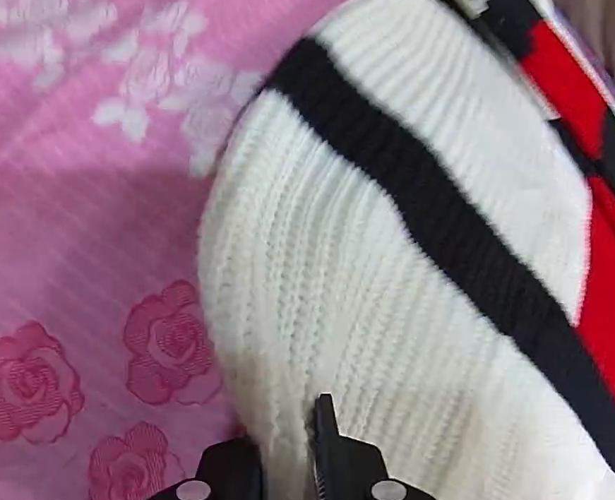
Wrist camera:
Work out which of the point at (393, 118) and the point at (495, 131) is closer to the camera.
point at (393, 118)
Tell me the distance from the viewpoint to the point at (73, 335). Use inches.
4.5
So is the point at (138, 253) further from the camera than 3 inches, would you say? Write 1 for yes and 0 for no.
1
